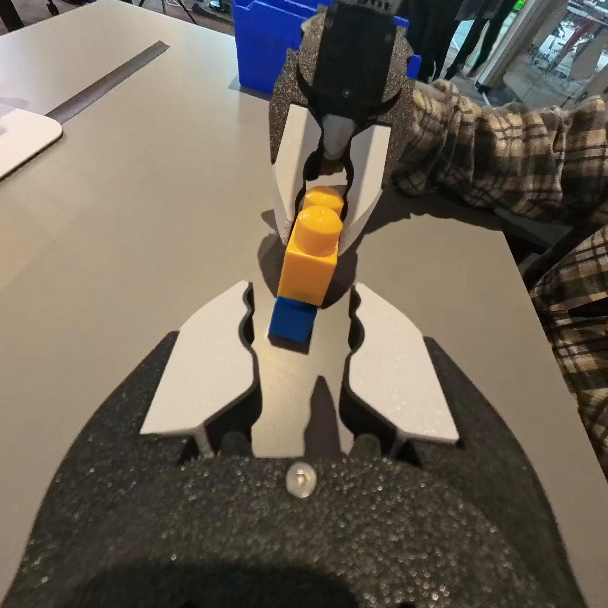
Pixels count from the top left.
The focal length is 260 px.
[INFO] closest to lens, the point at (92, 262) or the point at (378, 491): point at (378, 491)
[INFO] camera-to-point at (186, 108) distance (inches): 14
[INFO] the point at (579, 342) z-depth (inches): 11
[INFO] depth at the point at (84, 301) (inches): 8
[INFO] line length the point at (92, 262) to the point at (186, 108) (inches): 11
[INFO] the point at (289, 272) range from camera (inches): 6
